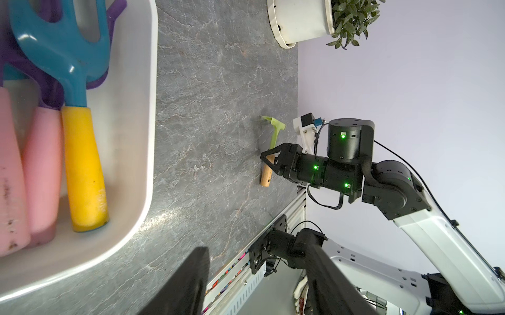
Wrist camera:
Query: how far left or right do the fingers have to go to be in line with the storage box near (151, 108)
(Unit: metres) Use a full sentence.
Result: The side-to-side move that centers the gripper on the storage box near (151, 108) is 0.096 metres left.
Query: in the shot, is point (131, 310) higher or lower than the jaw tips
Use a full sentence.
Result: In the shot, point (131, 310) appears lower than the jaw tips.
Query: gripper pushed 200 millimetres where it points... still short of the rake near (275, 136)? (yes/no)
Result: Yes.
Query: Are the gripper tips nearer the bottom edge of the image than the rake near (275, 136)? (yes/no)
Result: Yes.
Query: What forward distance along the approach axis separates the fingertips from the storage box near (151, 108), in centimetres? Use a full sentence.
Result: To be level with the storage box near (151, 108), the gripper must still advance 10.3 centimetres.
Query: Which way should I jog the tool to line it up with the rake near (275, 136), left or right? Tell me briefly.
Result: The rake near (275, 136) lies to the gripper's right.
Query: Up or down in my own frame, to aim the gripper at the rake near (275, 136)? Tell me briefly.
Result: Go down.
